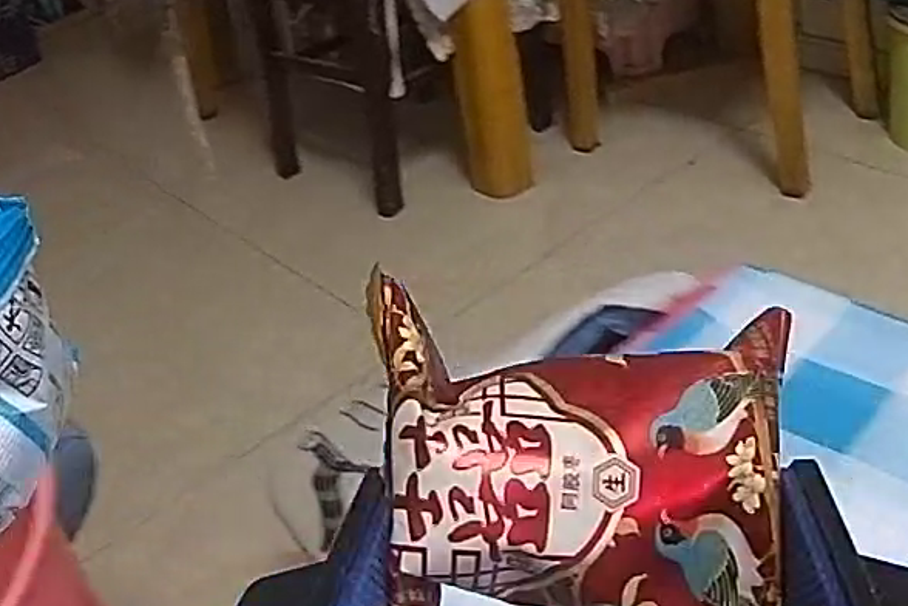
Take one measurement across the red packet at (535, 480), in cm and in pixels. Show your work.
Physical span ≈ 4.8 cm
Edges: (385, 474), (777, 491)
Apparent span = √((777 − 385)² + (491 − 474)²) = 392 px
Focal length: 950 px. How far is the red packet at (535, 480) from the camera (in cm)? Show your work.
Distance from the camera = focal length × physical span / apparent span = 950 × 4.8 / 392 = 11.6 cm
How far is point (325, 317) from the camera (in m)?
1.374
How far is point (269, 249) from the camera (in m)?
1.563
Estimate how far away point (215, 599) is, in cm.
93.8
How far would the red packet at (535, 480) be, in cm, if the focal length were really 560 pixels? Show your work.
Distance from the camera = focal length × physical span / apparent span = 560 × 4.8 / 392 = 6.9 cm
